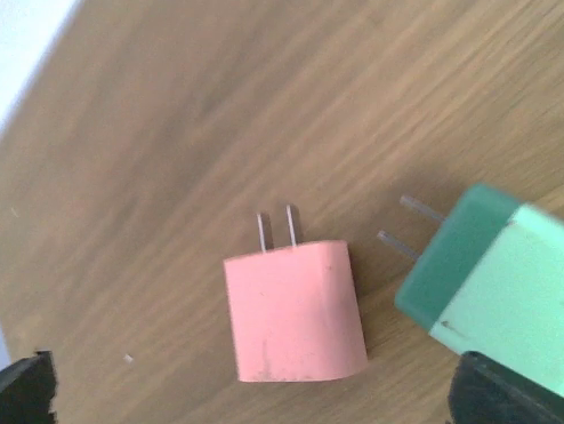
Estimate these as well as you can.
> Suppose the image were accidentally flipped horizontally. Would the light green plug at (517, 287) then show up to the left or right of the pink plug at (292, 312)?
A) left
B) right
A
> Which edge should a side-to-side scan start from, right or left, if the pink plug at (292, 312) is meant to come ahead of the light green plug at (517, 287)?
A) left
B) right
A
